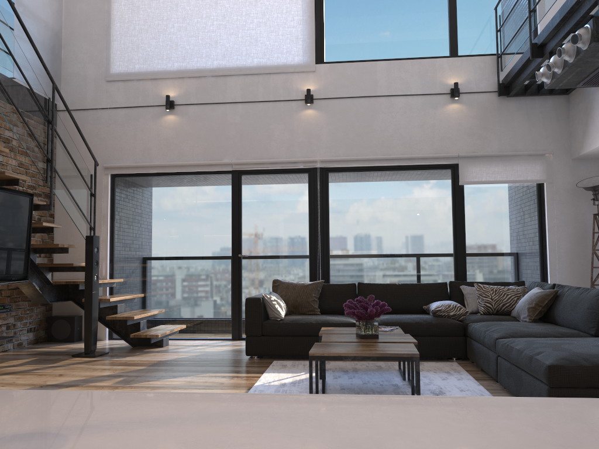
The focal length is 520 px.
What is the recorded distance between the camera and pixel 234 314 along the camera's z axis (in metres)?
6.20

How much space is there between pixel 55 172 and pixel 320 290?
283 cm

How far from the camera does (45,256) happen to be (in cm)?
625

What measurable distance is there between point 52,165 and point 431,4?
15.2 ft

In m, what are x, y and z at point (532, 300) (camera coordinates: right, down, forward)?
(2.04, 0.59, 4.55)

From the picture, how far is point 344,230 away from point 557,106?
2.81 meters

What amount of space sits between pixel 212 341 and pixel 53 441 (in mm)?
5808

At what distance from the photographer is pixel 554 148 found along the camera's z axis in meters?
5.90

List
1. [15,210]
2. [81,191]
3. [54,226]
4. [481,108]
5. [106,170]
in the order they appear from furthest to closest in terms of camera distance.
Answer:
[106,170], [481,108], [81,191], [54,226], [15,210]

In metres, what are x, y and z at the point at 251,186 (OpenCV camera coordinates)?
(-0.59, -0.56, 6.32)

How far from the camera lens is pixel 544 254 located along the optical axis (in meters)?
5.89

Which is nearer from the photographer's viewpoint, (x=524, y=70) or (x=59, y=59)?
(x=524, y=70)

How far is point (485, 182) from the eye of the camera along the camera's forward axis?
5943mm

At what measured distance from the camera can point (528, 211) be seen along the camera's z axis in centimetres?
597

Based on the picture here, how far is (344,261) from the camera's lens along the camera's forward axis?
242 inches

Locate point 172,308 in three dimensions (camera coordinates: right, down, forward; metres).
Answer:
(-1.54, 0.92, 6.30)

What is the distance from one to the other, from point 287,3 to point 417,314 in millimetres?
4001

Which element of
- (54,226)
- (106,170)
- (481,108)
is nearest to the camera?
(54,226)

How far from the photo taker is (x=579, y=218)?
5.83 meters

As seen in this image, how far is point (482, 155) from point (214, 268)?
3.41m

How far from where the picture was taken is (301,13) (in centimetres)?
630

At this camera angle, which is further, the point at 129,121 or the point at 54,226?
the point at 129,121
